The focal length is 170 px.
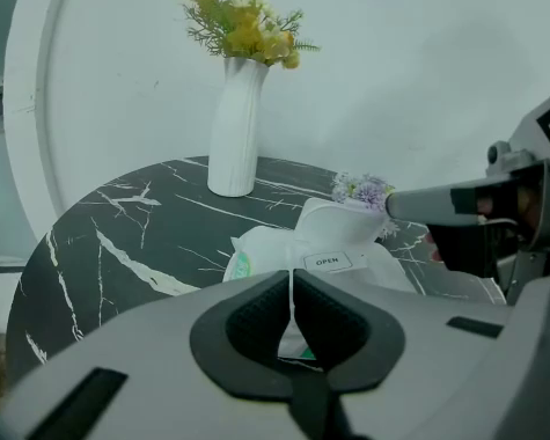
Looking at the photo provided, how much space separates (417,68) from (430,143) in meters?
0.252

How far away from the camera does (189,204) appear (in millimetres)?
281

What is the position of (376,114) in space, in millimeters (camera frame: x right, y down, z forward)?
(357, -365, 479)

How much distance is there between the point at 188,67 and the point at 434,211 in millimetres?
571

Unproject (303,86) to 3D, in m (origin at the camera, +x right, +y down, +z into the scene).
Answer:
(0.099, -0.487, 0.517)

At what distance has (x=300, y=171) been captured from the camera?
53.6 cm

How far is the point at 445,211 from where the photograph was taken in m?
0.095

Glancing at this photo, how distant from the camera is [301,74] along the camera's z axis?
487 mm

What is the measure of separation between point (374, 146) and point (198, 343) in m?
0.673

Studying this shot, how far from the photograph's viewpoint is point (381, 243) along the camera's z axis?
280 millimetres

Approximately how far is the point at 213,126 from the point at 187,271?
235mm

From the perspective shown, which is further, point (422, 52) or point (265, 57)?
point (422, 52)

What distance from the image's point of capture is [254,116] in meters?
0.260

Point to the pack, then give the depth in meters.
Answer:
(271, 250), 0.162 meters

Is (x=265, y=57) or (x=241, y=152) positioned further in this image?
(x=241, y=152)

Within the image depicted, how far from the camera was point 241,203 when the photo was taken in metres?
0.316

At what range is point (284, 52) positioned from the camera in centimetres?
18.8
